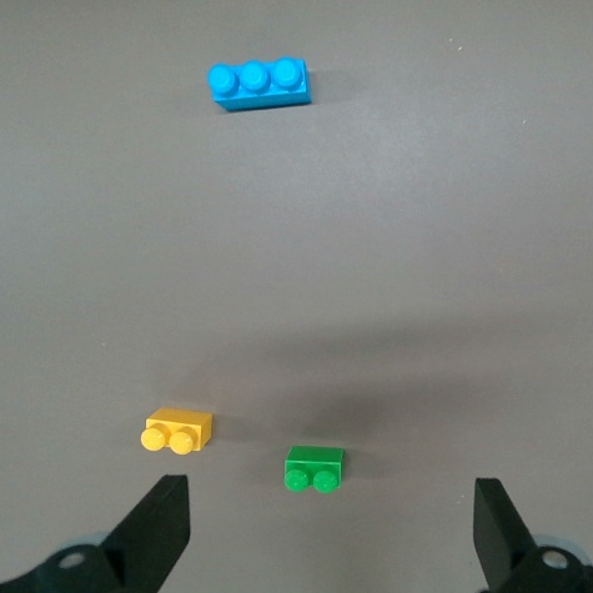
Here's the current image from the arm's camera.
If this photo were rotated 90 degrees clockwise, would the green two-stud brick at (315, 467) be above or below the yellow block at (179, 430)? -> below
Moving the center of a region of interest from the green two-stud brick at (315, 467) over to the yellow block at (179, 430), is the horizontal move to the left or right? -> left
